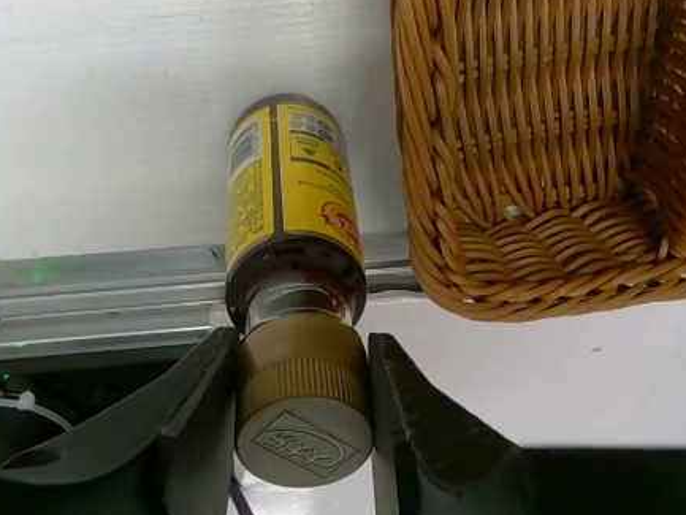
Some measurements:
Prompt: How far does the spot at [617, 137] lie from the point of view of this shot?
[a] 7.7 cm [b] 13.9 cm [c] 25.2 cm [d] 4.2 cm
Response: c

Prompt: How far does the spot at [561, 344] lie from the point of view of this shot?
[a] 200.8 cm [b] 108.6 cm [c] 31.8 cm [d] 58.8 cm
Response: c

Prompt: How far does the spot at [487, 449] lie from the point of view of this shot?
[a] 7.8 cm [b] 5.0 cm [c] 3.3 cm
Response: a

Prompt: How far does the spot at [395, 181] lie from the point of view of this shot?
[a] 42.8 cm [b] 26.1 cm
Response: b

